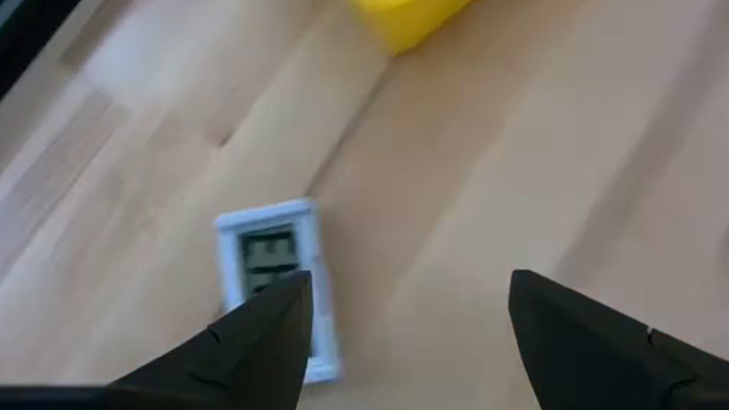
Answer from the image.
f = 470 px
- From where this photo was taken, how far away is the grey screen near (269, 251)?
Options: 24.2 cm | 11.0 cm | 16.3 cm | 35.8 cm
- 16.3 cm
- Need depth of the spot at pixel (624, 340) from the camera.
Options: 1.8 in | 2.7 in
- 2.7 in
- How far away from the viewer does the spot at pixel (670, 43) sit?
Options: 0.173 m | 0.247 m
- 0.173 m
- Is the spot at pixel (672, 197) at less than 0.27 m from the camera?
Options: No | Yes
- Yes
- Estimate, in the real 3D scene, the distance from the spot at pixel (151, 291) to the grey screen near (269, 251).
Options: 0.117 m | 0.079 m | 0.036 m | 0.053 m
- 0.053 m
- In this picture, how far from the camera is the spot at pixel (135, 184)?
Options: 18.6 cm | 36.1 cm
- 18.6 cm
